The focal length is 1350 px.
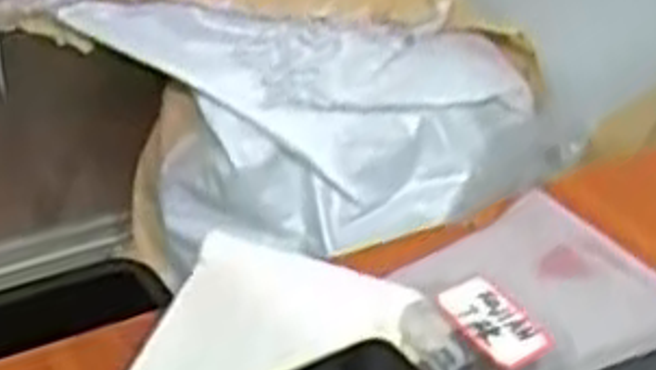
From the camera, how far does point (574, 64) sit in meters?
1.46

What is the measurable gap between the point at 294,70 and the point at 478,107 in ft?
0.56

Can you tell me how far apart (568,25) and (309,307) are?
931 millimetres

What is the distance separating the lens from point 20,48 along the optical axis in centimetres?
171.2

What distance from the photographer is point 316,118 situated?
1176 mm

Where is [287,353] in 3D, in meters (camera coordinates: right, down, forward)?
(-0.016, 0.069, 0.549)

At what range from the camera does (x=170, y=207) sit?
125.5 cm

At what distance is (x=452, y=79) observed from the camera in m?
1.20

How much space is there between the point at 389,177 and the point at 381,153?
0.02 meters

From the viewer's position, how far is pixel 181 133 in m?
1.27

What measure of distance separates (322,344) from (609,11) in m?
0.95

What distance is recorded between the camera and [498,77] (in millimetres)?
1206

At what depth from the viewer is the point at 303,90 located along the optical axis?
3.828 ft

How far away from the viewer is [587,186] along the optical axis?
2.377 ft

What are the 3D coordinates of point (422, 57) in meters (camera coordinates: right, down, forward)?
(0.082, -0.111, 1.180)

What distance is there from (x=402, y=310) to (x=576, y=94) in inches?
37.55

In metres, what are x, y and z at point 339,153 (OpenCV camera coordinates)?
(0.010, -0.028, 1.190)
